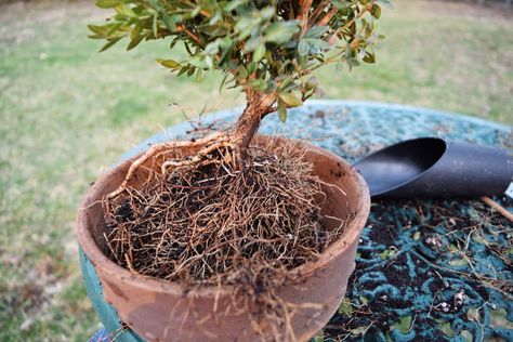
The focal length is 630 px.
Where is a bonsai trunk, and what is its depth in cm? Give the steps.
Pixel: (252, 117)
Edge pixels: (241, 156), (263, 93)
Size in the image = sqrt((263 - 241)**2 + (156 - 93)**2) = 67 px
Physical size ~ 5.3 cm
Distance from the camera = focal length * physical size / size in the image = 630 * 5.3 / 67 = 49.8 cm
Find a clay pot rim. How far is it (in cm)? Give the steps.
Pixel: (218, 289)
Edge pixels: (88, 257), (365, 220)
Size in the image = sqrt((365 - 88)**2 + (257 - 220)**2) = 279 px
Physical size ~ 19.7 cm
Distance from the camera = focal length * physical size / size in the image = 630 * 19.7 / 279 = 44.5 cm
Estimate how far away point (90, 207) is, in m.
0.500
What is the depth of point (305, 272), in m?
0.427
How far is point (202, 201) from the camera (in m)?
0.502
